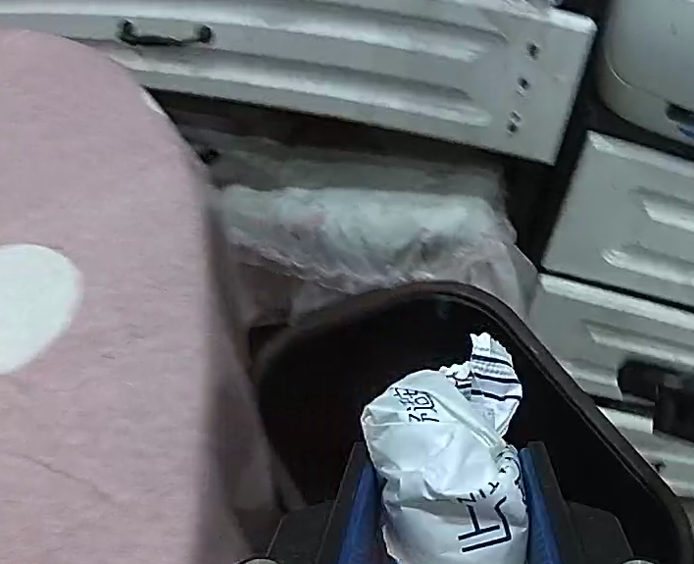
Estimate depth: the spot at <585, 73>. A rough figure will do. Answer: roughly 20 in
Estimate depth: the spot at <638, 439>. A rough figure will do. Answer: roughly 28 in
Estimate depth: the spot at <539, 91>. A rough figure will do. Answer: roughly 19 in
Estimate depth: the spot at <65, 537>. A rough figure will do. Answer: roughly 6 in
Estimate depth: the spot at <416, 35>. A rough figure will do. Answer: roughly 19 in
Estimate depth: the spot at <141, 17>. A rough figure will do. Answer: roughly 21 in
